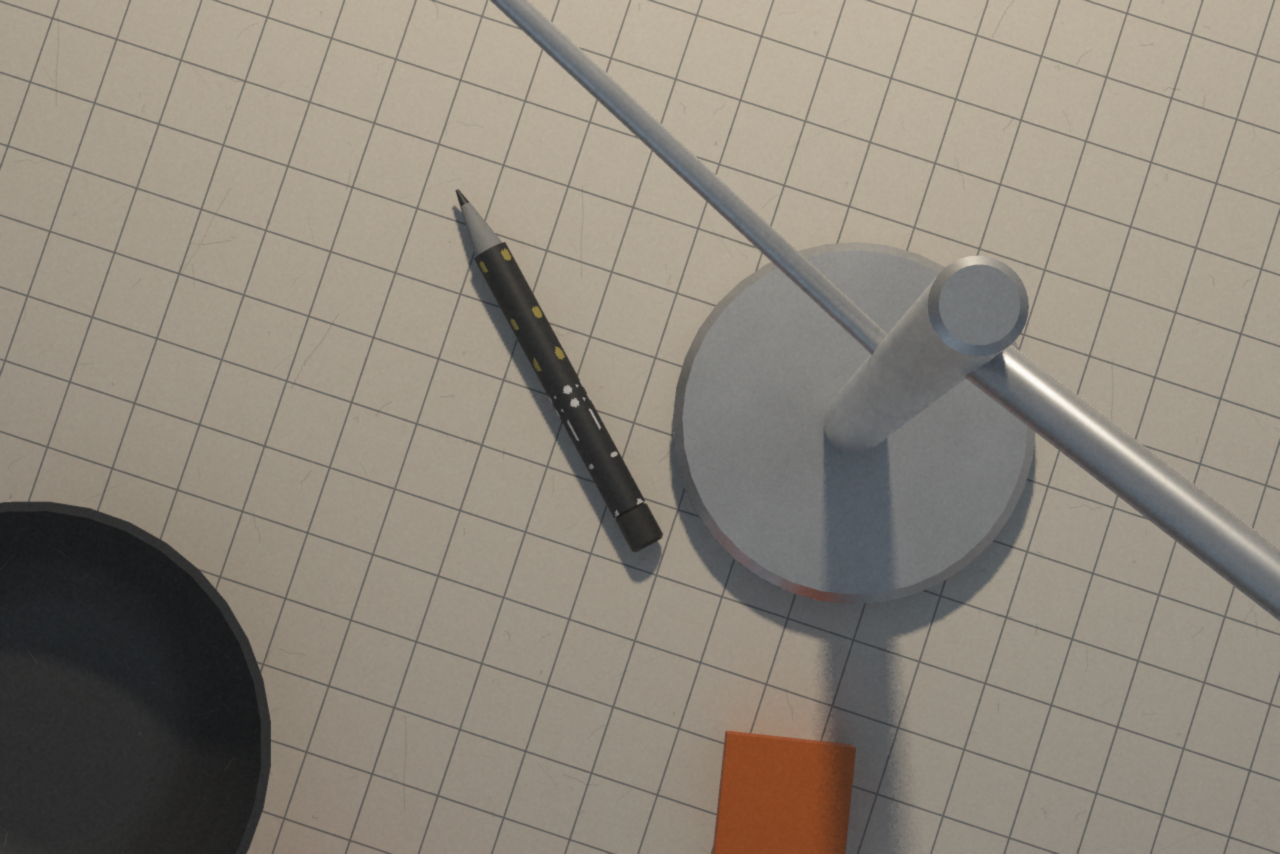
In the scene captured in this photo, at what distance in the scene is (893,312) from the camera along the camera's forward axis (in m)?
0.83

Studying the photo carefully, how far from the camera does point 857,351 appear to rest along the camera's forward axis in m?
0.83

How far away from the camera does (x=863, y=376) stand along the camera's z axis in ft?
2.22

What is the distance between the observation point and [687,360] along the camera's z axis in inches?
32.93

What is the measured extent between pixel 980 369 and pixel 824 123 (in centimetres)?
30.5

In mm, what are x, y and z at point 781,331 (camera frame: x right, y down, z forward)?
(45, -30, 835)

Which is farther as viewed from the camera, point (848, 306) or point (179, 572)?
point (179, 572)

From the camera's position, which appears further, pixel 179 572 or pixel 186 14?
pixel 186 14

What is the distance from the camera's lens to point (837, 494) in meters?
0.83

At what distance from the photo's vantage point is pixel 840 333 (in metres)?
0.83

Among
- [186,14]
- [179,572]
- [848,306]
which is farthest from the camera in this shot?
[186,14]

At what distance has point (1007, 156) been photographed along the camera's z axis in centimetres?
85.3

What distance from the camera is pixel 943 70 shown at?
2.805 ft

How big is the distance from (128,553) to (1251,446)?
35.6 centimetres

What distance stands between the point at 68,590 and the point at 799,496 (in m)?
0.23

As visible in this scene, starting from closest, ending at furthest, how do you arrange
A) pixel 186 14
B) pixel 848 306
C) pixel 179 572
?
pixel 848 306 → pixel 179 572 → pixel 186 14

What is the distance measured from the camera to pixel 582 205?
852mm

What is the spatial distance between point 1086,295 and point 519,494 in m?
0.19

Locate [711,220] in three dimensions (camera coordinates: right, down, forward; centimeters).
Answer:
(2.3, -6.6, 85.2)

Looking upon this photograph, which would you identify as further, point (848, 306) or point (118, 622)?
point (118, 622)

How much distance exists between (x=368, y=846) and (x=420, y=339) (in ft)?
0.53

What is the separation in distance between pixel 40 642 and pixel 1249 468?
38.9cm

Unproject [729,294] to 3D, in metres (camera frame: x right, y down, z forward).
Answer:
(0.028, -0.042, 0.838)
